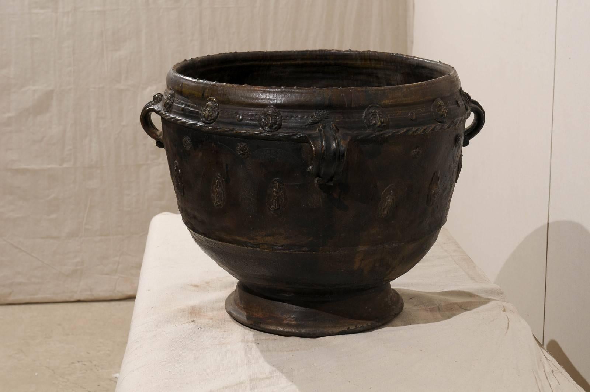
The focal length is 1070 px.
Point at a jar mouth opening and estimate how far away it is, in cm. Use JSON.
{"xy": [311, 69], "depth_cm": 200.2}
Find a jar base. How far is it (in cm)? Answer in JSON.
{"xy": [314, 310], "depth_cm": 177.0}
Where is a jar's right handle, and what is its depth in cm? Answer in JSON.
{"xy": [476, 119], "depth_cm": 182.3}
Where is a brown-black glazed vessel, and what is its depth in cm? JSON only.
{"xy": [313, 177], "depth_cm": 159.8}
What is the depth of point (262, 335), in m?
1.779
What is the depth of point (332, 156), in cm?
155.9
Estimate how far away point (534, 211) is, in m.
2.040
